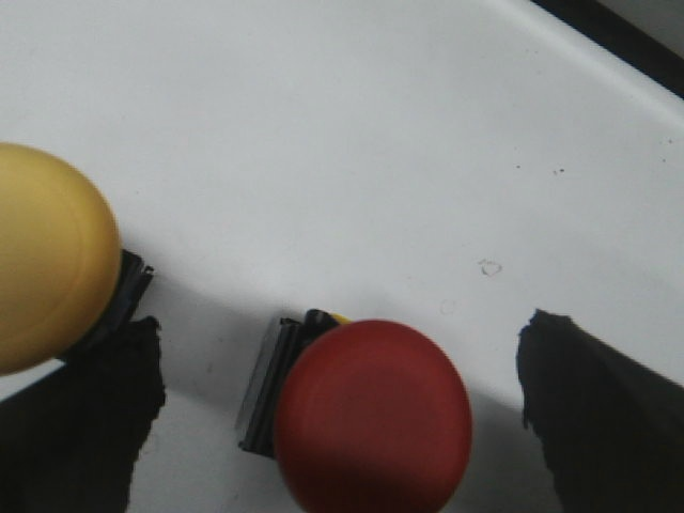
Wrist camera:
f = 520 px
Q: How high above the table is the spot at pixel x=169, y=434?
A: about 0.0 centimeters
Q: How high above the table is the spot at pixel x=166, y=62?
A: about 0.0 centimeters
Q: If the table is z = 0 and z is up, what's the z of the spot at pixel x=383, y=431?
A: about 7.6 centimeters
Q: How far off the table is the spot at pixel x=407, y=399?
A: about 7.6 centimeters
